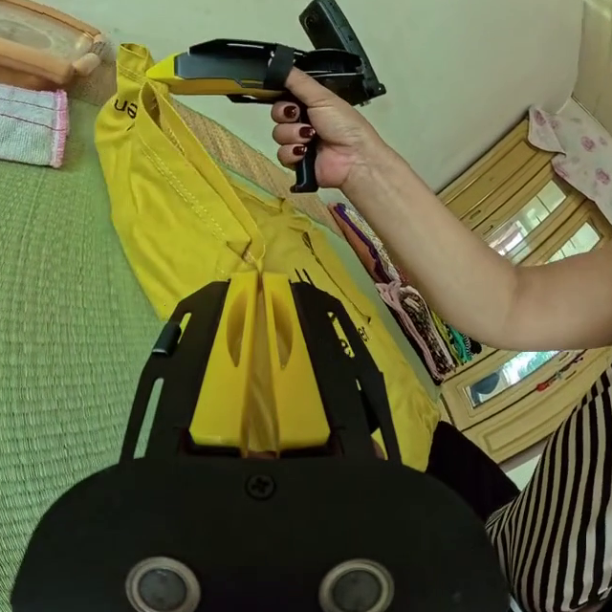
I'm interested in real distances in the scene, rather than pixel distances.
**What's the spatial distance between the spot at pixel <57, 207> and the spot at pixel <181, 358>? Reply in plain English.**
About 7.9 in apart.

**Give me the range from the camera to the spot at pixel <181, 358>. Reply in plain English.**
About 3.1 in.

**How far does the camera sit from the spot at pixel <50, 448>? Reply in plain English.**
It's about 3.4 in away.

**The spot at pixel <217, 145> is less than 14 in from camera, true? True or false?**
false

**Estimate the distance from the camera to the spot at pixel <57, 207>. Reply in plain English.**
About 5.9 in.

